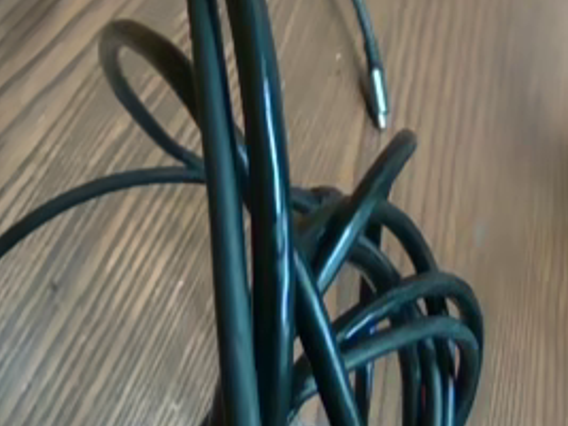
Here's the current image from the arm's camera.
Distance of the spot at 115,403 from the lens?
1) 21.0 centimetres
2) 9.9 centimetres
1

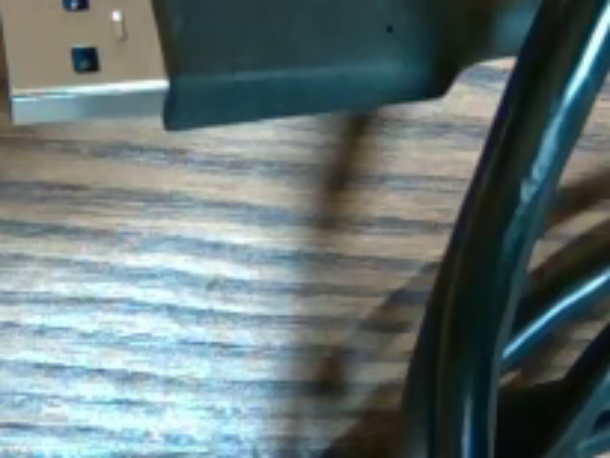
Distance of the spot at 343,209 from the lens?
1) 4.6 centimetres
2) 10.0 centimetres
2

